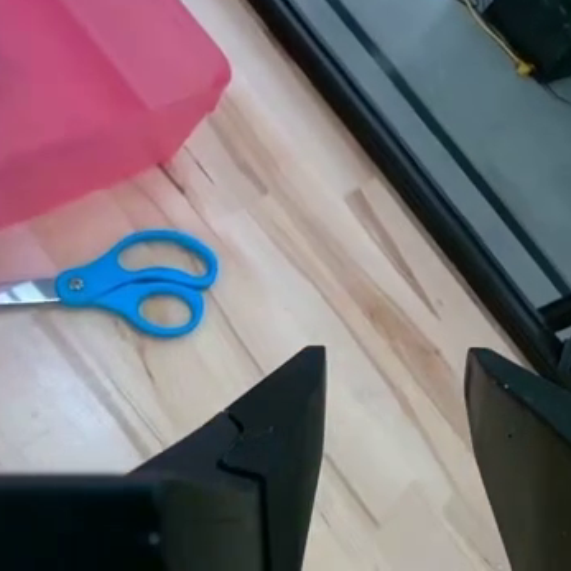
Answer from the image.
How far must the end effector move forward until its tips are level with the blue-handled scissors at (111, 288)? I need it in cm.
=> 14.0 cm
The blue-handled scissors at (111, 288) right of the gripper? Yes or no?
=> No
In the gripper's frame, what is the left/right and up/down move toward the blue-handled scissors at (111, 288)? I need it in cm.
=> 12.4 cm left; 3.9 cm down
